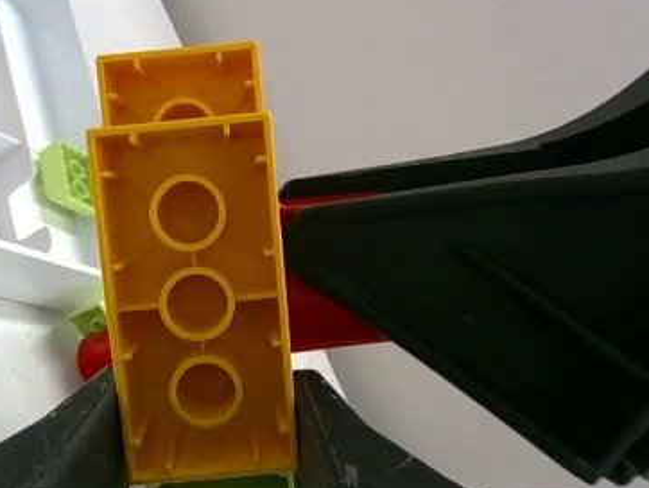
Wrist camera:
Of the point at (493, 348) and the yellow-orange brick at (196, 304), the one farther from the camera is the point at (493, 348).
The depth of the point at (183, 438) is 13 centimetres.
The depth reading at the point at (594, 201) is 15 centimetres.
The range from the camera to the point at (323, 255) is 15 centimetres.
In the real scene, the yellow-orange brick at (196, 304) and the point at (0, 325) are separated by 27 centimetres, point to point.
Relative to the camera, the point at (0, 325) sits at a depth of 35 centimetres.
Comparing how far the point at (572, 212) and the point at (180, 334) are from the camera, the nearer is the point at (180, 334).
